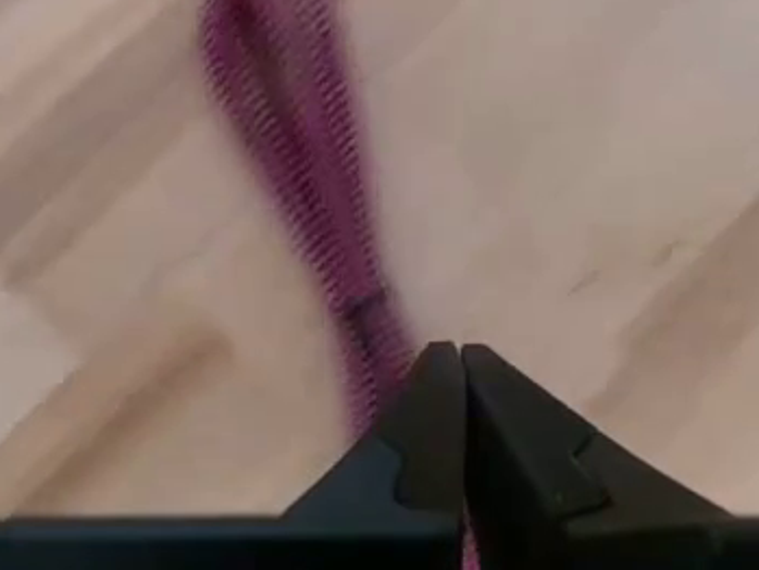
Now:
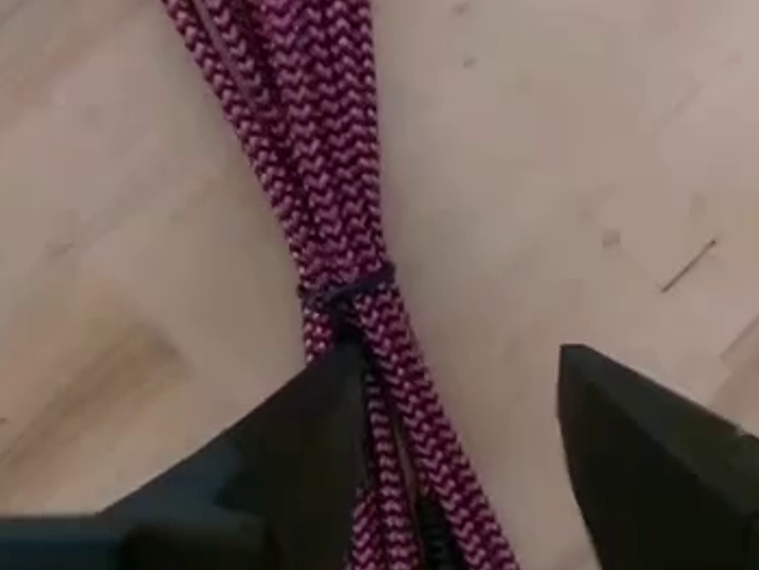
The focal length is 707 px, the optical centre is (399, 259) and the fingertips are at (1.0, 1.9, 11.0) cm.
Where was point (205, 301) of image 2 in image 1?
[253, 315]
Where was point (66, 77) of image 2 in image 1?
[159, 162]
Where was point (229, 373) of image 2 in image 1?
[269, 366]
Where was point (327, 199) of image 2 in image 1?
[340, 240]
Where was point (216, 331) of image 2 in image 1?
[260, 337]
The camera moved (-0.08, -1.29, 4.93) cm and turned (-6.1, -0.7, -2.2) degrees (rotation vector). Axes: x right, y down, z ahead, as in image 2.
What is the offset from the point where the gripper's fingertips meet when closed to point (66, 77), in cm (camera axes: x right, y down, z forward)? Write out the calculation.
In image 1: (159, 162)
Lens distortion: small
Corrected for the turn = (159, 162) rotated by (6.1, 0.7, 2.2) degrees = (169, 75)
Shift in x = 169 - 66 = 103 px
Pixels from centre = 169 - 399 = -230 px
Depth = (focal length * move right - pixels from centre * move ahead) / shift = (707 * (-0.08) - (-230) * 4.93) / 103 = (-56.56 - (-1133.9)) / 103 = 1077.34 / 103 = 10.5 cm
Right of the camera = (x - centre x) * depth / focal length = (66 - 399) * 10.5 / 707 = -4.9 cm
Down from the camera = (y - centre y) * depth / focal length = (77 - 259) * 10.5 / 707 = -2.7 cm
Offset = (right, down, depth) - fingertips = (-4.9, -2.7, 10.5) - (1.0, 1.9, 11.0) = (-5.9, -4.6, -0.5) cm
If I closed now, would that point be between the fingertips? no
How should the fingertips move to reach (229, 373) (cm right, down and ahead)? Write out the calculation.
In image 1: (269, 366)
Lens distortion: small
Corrected for the turn = (269, 366) rotated by (6.1, 0.7, 2.2) degrees = (277, 285)
Shift in y = 285 - 373 = -88 px
Pixels from centre = 285 - 259 = 26 px
Depth = (focal length * move down - pixels from centre * move ahead) / shift = (707 * (-1.29) - 26 * 4.93) / (-88) = (-912.03 - 128.18) / (-88) = -1040.21 / (-88) = 11.8 cm
Right of the camera = (x - centre x) * depth / focal length = (229 - 399) * 11.8 / 707 = -2.8 cm
Down from the camera = (y - centre y) * depth / focal length = (373 - 259) * 11.8 / 707 = 1.9 cm
Offset = (right, down, depth) - fingertips = (-2.8, 1.9, 11.8) - (1.0, 1.9, 11.0) = (-3.8, 0.0, 0.8) cm
If I closed now, would that point be between the fingertips? maybe
